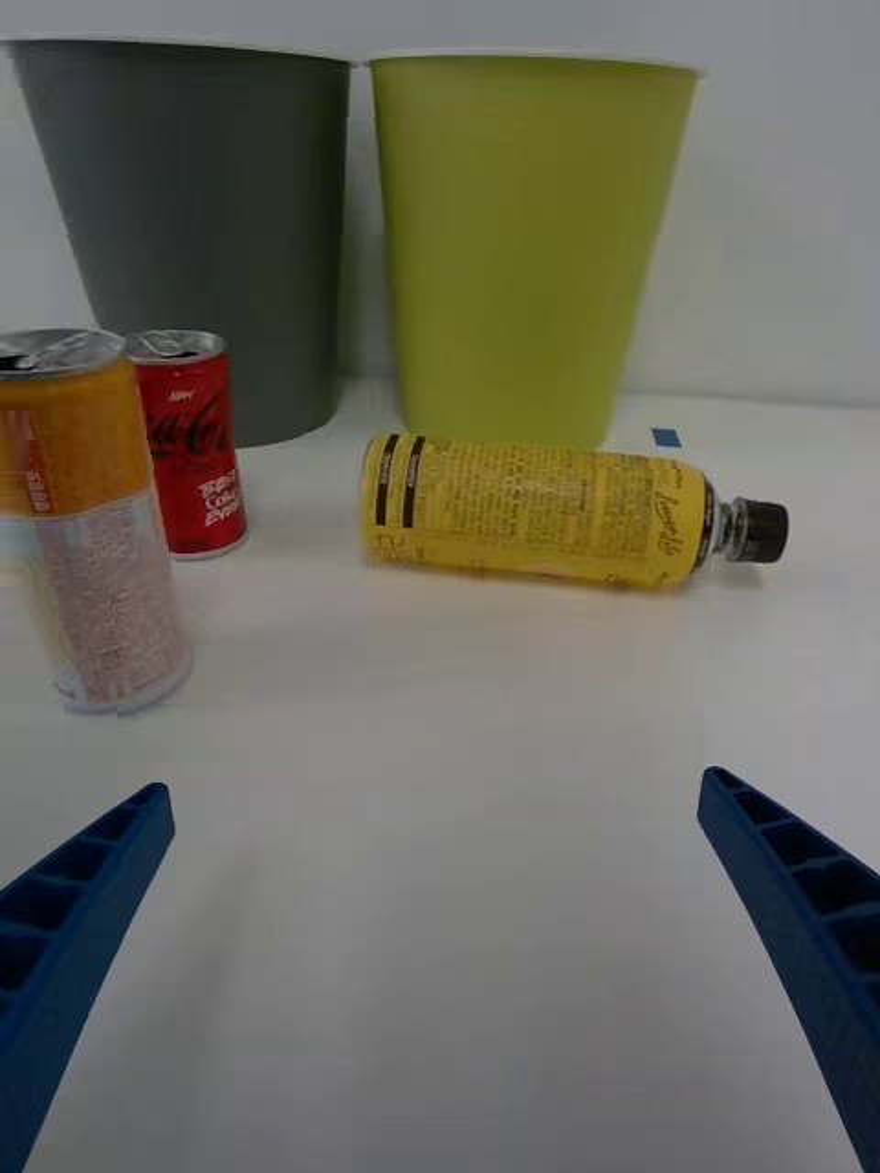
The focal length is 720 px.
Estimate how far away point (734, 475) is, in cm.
49.5
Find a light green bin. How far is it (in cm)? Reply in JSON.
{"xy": [521, 233], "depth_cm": 41.1}
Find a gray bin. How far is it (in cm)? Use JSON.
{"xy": [230, 193], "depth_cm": 40.5}
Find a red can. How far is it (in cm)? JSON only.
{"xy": [184, 389], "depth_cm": 32.7}
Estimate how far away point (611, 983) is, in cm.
19.8
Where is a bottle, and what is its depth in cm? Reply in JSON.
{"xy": [609, 519], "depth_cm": 33.2}
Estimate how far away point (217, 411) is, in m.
0.343
